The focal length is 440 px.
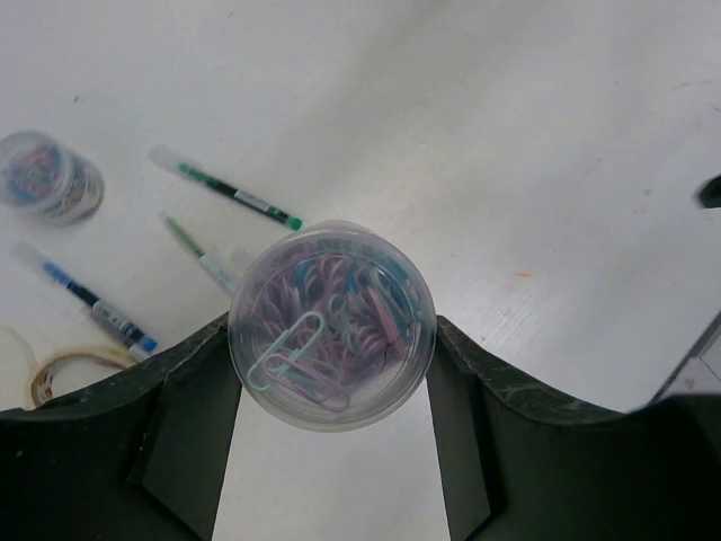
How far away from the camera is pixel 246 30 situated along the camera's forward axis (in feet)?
1.274

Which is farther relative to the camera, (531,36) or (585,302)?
(531,36)

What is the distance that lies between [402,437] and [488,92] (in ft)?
0.984

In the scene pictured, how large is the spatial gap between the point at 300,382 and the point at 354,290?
31 mm

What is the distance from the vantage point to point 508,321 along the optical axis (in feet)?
1.182

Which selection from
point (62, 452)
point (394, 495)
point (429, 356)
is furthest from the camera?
point (394, 495)

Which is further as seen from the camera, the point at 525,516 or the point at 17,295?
the point at 17,295

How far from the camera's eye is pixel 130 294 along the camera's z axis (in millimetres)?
360

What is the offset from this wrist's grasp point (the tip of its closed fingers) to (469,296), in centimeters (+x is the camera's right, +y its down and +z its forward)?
(10.1, 0.1, 21.3)

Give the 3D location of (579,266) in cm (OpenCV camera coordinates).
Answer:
(18.9, -0.7, 36.6)

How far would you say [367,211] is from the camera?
1.215ft

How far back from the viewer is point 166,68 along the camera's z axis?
0.383 metres

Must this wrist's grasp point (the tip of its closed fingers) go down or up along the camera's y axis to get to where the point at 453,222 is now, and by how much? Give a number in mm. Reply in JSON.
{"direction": "up", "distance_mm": 60}

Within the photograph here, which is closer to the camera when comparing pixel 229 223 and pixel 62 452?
pixel 62 452

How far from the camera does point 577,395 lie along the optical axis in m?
0.353

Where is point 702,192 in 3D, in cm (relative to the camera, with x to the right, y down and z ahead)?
(10.2, -2.4, 12.7)

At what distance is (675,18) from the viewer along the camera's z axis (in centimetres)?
39.3

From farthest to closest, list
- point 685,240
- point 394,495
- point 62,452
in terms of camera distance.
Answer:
point 685,240 > point 394,495 > point 62,452

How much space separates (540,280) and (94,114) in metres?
0.404

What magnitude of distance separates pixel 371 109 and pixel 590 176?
0.645ft

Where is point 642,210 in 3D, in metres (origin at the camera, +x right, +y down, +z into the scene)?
(0.247, -0.055, 0.372)

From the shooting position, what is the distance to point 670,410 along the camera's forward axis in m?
0.039

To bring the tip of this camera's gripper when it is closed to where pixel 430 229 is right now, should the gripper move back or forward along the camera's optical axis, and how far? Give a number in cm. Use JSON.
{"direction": "forward", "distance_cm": 22.0}

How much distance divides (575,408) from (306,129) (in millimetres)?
348

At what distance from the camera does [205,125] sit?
0.377 meters

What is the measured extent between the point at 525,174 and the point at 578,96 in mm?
87

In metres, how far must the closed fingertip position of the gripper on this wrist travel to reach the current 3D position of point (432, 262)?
0.229
